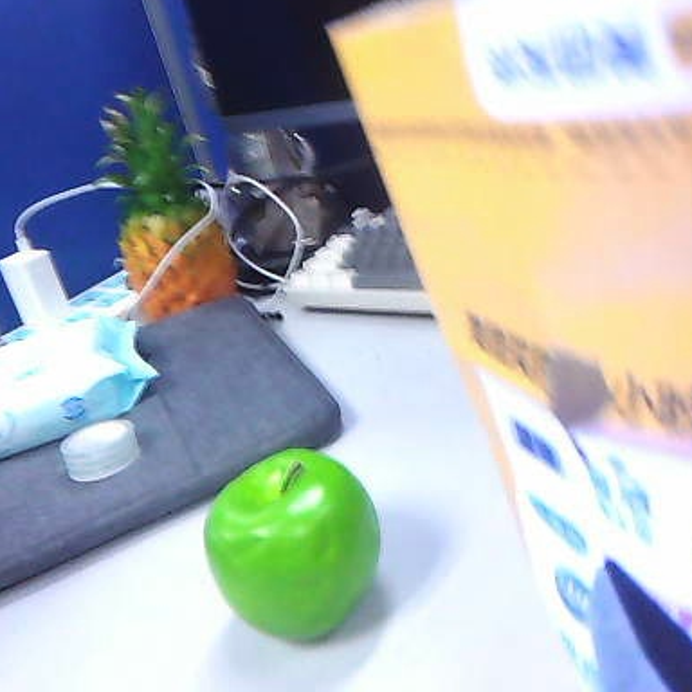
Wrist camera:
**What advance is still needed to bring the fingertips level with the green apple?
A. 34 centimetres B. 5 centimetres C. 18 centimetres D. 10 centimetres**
C

